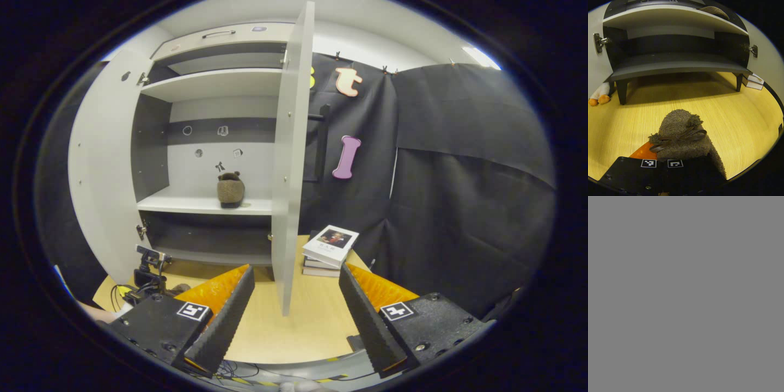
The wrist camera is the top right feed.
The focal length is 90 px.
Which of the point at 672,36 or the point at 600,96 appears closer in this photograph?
the point at 600,96

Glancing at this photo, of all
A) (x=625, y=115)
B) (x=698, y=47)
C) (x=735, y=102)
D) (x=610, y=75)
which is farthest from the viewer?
(x=698, y=47)

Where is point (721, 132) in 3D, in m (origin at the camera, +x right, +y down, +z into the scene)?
(0.103, 0.101, 0.207)

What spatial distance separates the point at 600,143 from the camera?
0.390 ft

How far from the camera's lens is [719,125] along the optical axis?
0.729 ft

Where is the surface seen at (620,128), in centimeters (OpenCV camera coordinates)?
(-17.6, 10.1, 17.6)

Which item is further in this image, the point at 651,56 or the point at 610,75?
the point at 651,56

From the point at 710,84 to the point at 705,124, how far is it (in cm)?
21.7

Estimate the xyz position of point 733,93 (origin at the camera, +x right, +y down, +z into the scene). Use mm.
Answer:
(216, -23, 343)

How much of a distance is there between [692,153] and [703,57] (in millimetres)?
336

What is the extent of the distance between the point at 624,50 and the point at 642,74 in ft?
0.911

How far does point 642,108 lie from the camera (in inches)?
9.62

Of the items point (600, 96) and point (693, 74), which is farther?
point (693, 74)

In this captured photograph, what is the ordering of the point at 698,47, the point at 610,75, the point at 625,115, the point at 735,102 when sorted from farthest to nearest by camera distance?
the point at 698,47 > the point at 735,102 > the point at 625,115 > the point at 610,75

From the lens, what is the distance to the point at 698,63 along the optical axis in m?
0.234

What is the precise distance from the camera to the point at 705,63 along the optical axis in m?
0.240

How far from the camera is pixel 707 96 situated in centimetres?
31.0

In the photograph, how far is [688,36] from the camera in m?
0.358

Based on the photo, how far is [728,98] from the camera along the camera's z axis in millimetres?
314

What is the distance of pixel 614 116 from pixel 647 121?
0.400ft

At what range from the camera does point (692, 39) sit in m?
0.373

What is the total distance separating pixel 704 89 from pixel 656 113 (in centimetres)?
20.7

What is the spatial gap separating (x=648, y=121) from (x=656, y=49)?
39.6cm
